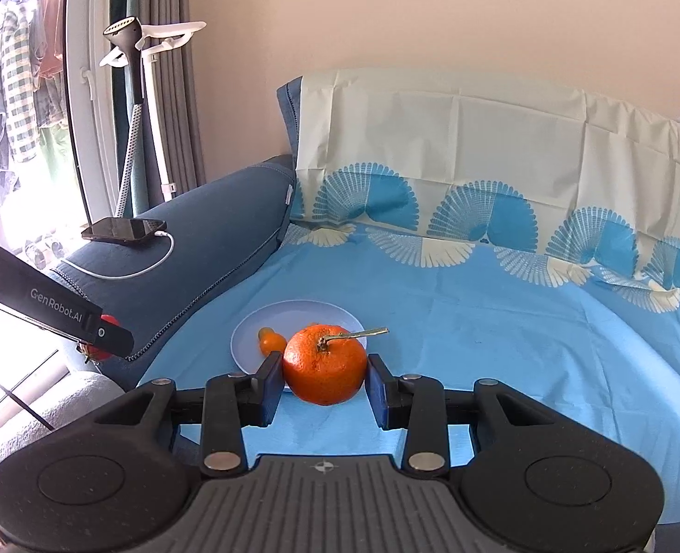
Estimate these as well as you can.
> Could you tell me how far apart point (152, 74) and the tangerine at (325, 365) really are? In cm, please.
98.6 cm
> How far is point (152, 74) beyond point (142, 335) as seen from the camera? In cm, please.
30.5 cm
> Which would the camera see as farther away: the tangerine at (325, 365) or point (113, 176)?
Point (113, 176)
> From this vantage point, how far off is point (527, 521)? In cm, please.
3.8 cm
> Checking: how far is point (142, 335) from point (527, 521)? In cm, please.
49.9 cm
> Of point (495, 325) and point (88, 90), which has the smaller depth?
Point (495, 325)
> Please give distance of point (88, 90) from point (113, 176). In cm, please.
34.3 cm
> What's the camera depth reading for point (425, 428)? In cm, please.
7.0 cm
